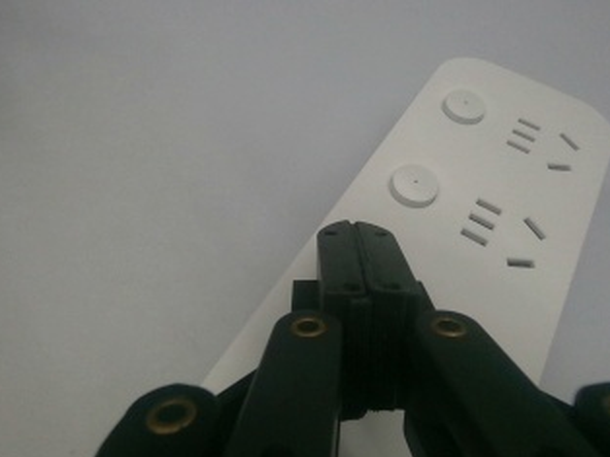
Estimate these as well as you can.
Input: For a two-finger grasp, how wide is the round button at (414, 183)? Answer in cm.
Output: 1.5 cm or so.
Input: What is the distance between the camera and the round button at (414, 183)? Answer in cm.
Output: Maybe 12.7 cm.
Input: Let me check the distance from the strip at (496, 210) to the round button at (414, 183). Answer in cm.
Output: roughly 2.6 cm
